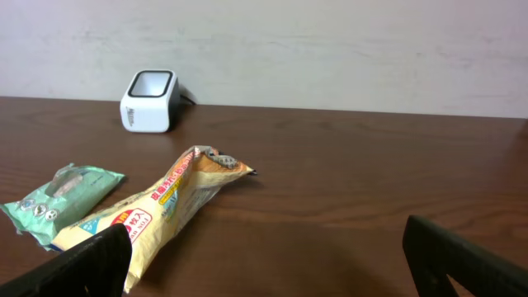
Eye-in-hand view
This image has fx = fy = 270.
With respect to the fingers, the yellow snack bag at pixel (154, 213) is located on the left.
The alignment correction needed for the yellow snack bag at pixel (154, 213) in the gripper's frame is 9.5 cm left and 7.9 cm down.
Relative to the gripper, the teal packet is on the left.
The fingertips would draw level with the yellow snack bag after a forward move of 11.7 cm.
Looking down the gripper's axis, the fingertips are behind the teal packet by 16.2 cm.
